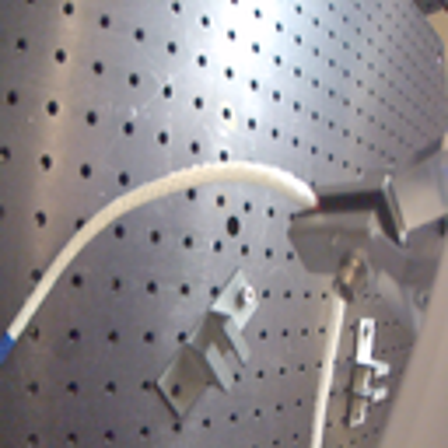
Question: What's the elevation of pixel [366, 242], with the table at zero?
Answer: 6.0 inches

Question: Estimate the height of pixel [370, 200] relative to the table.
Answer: 5.7 inches

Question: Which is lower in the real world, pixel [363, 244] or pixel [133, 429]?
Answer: pixel [133, 429]

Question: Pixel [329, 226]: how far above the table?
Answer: 5.4 inches

